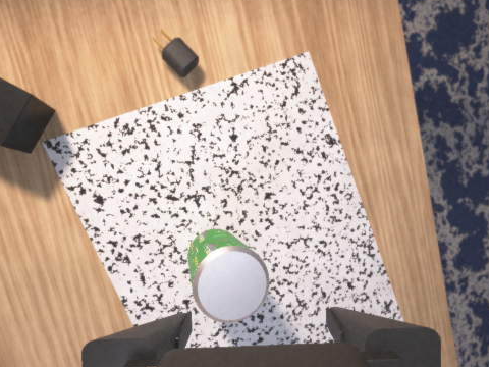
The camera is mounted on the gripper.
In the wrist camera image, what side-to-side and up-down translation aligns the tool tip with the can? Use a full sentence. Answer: The sideways and vertical offset from the gripper's axis to the can is 1.0 inches to the left and 0.0 inches up.
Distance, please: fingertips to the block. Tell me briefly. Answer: Distance from the fingertips to the block: 11.1 inches.
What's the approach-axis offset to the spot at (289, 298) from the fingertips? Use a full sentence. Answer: Measured along the approach axis, the fingertips are short of the spot at (289, 298) by 8.5 inches.
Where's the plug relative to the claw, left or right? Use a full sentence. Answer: The lateral correction needed for the plug is to the left.
